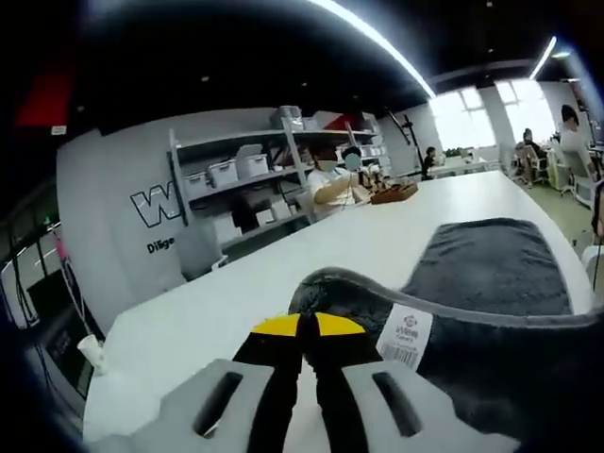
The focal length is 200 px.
The range from the camera to the surface at (434, 106) is 4.00 metres.
Of the white barcode label at (404, 337) and the white table at (282, 275), nearest the camera position is the white barcode label.
The distance of the surface at (431, 174) from the surface at (254, 156) is about 2.45 metres.
From the surface at (434, 106) to the white table at (282, 275) it is 6.17 metres.
The scene depth at the brown tray at (394, 193) is 1.12 metres.
